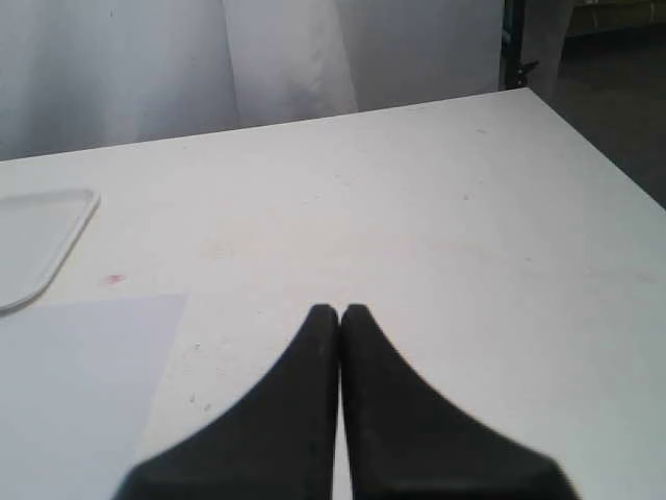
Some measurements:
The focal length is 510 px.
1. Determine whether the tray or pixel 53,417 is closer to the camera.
Pixel 53,417.
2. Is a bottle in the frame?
No.
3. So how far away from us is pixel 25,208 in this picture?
548 mm.
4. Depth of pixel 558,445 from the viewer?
275 mm.
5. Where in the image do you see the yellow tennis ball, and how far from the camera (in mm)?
Yellow tennis ball not visible.
